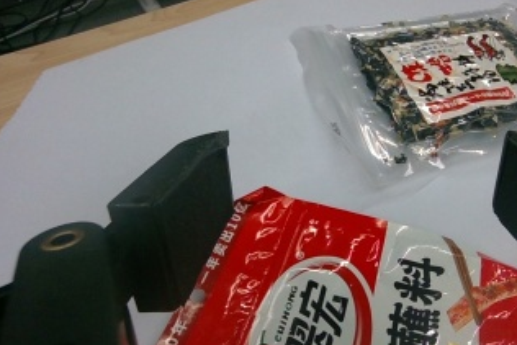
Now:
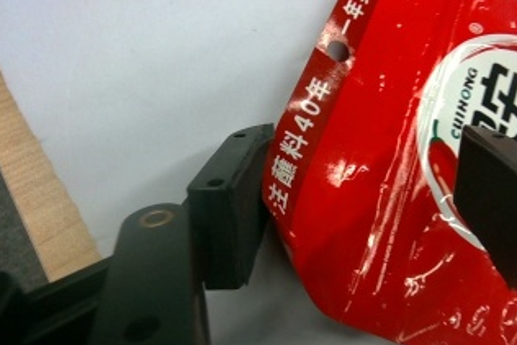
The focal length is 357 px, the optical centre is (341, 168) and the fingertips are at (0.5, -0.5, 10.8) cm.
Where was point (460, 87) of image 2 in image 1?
[285, 301]
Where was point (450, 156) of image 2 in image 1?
out of view
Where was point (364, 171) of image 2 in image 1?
out of view
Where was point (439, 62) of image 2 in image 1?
[271, 286]
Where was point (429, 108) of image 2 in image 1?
[260, 322]
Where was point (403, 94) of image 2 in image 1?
[243, 314]
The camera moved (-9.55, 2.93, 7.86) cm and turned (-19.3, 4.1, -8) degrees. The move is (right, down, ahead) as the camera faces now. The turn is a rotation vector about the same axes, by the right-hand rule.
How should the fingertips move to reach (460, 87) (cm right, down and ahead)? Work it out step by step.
In image 1: (285, 301)
Lens distortion: small
Without the rotation = (285, 301) rotated by (19.3, -4.1, 8) degrees = (253, 166)
Disparity in x = 253 - 460 = -207 px
Pixels from centre = 253 - 341 = -88 px
Depth = (focal length * move right - pixels from centre * move ahead) / disparity = (357 * (-9.55) - (-88) * 7.86) / (-207) = (-3409.35 - (-691.68)) / (-207) = -2717.67 / (-207) = 13.1 cm
Right of the camera = (x - centre x) * depth / focal length = (460 - 341) * 13.1 / 357 = 4.4 cm
Down from the camera = (y - centre y) * depth / focal length = (87 - 168) * 13.1 / 357 = -3.0 cm
From the fingertips = (right, down, depth) - fingertips = (4.4, -3.0, 13.1) - (0.5, -0.5, 10.8) = (3.9, -2.5, 2.3) cm
Would the fingertips close on that exact spot? no
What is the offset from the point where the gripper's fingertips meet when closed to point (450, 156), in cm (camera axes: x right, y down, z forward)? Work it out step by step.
In image 1: out of view, so can't triangulate
Estimated depth ~ 12.0 cm
Right of the camera = (x - centre x) * depth / focal length = (450 - 341) * 12.0 / 357 = 3.7 cm
Down from the camera = (y - centre y) * depth / focal length = (156 - 168) * 12.0 / 357 = -0.4 cm
From the fingertips = (right, down, depth) - fingertips = (3.7, -0.4, 12.0) - (0.5, -0.5, 10.8) = (3.2, 0.1, 1.2) cm
Would the fingertips close on that exact spot? maybe
